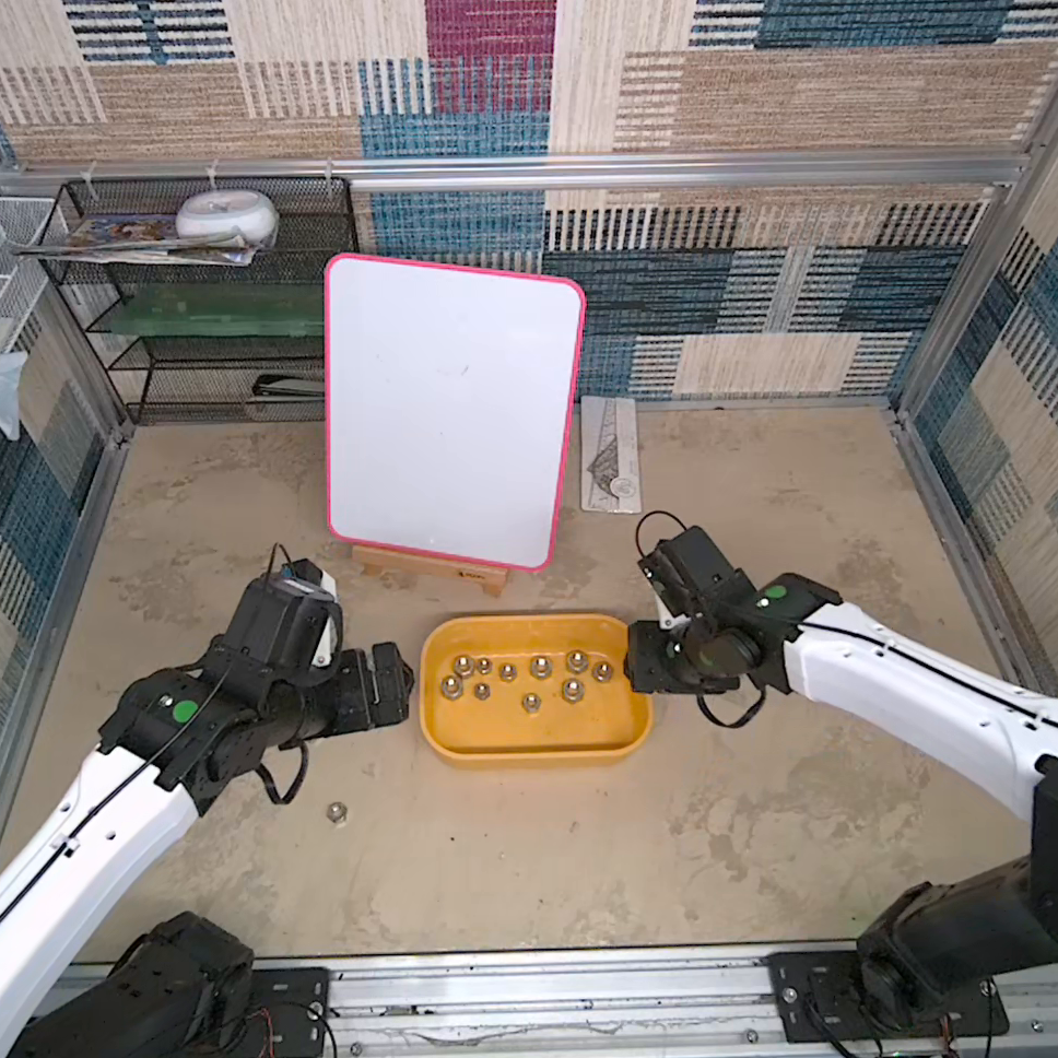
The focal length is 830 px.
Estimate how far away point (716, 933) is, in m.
0.793
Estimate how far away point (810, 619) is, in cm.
59.7
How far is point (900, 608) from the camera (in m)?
1.016
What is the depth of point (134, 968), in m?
0.610
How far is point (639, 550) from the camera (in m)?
0.701
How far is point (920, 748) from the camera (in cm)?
52.8
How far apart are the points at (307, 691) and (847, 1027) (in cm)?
56.8
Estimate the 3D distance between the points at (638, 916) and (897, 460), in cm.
72.9
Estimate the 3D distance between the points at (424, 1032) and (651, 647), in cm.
39.9
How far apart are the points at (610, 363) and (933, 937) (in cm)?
80.6
